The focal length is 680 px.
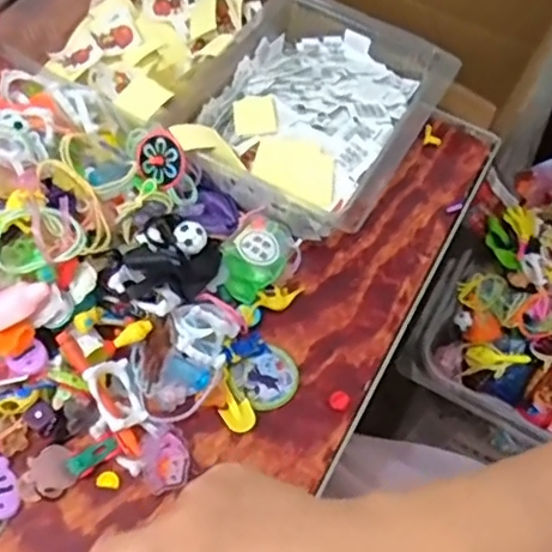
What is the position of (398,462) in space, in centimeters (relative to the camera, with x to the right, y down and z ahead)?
(9.1, 14.0, 50.9)

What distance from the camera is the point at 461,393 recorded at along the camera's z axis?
67.0 cm

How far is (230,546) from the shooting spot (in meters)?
0.245

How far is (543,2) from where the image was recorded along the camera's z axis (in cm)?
78.1

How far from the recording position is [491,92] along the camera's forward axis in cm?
92.0

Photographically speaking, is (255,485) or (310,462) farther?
(310,462)

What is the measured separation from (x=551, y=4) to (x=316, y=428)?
60.1cm

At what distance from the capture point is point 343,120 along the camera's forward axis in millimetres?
517

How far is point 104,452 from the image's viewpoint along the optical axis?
402 mm

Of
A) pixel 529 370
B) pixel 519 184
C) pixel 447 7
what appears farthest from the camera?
pixel 447 7

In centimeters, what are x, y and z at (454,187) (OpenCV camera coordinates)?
(14.4, -7.2, 55.2)

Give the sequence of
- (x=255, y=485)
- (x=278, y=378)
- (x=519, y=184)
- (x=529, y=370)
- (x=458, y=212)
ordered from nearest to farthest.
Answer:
(x=255, y=485), (x=278, y=378), (x=458, y=212), (x=529, y=370), (x=519, y=184)

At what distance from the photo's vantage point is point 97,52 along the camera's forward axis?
0.559 meters

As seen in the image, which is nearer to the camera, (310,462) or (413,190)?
(310,462)

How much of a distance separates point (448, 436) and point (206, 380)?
541mm

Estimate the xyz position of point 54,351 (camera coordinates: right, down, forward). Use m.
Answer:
(-0.139, 0.047, 0.420)

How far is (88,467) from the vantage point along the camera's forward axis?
399mm

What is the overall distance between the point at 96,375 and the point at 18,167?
0.459 feet

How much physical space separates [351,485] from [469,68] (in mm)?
649

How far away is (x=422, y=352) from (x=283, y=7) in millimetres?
352

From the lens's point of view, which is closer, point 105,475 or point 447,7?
point 105,475

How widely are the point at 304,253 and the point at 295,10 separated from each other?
22.1cm

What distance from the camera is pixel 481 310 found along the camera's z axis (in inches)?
28.35
